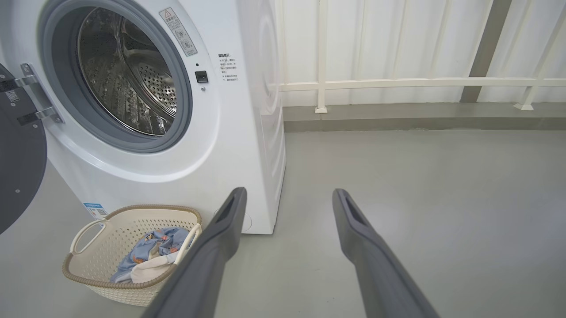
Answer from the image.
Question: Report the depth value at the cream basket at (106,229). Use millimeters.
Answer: 554

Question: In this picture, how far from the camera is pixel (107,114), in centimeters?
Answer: 53.2

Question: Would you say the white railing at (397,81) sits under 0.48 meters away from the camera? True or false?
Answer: false

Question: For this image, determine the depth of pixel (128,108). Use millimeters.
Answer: 572

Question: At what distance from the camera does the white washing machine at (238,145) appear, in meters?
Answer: 0.456

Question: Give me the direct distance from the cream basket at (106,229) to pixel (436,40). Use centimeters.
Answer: 149.2

